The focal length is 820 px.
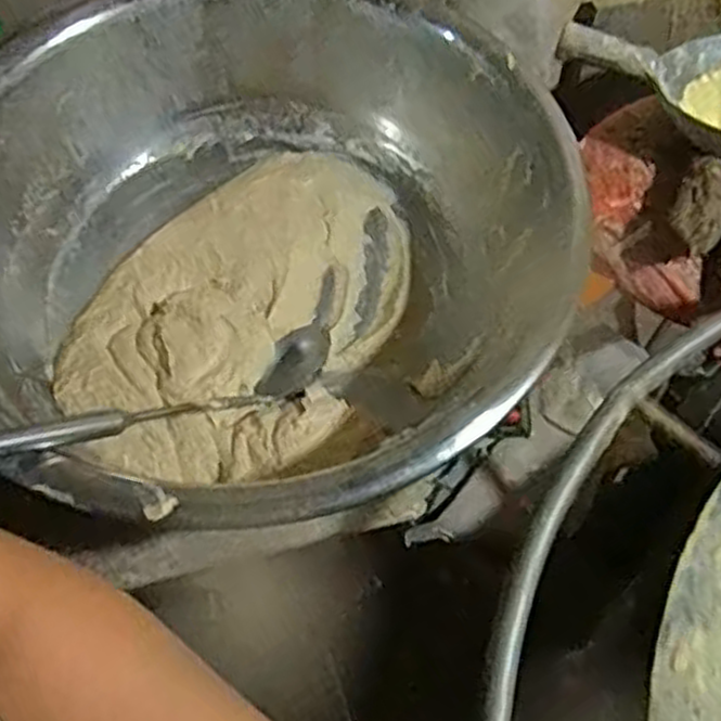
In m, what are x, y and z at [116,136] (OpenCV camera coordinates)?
(-0.281, -0.258, 0.911)

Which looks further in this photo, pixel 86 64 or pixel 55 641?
pixel 86 64

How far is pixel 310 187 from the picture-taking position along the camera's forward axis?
2.957 feet

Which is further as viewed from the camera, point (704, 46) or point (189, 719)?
point (704, 46)

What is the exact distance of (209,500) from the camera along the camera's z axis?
0.582 m

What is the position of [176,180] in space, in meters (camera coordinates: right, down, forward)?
(-0.221, -0.217, 0.957)

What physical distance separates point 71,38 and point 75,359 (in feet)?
1.099

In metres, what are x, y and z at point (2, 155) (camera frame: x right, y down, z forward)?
(-0.359, -0.206, 0.795)

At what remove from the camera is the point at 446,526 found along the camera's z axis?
0.742 metres

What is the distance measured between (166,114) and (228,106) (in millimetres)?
73

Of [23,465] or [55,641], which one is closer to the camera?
[55,641]

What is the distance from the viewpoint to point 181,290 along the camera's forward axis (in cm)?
83.6

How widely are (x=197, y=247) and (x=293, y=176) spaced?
0.139 meters

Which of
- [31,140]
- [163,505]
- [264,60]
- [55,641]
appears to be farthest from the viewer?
[264,60]

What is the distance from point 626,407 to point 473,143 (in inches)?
14.15

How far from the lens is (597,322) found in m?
0.857

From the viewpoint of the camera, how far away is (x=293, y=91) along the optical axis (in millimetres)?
934

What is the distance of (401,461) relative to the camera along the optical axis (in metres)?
0.594

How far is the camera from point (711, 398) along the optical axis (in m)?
0.938

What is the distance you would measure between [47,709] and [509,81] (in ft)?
2.163

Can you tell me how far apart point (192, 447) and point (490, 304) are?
317mm

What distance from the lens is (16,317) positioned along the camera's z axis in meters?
0.797

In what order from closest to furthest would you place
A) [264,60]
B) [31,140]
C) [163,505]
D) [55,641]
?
[55,641]
[163,505]
[31,140]
[264,60]
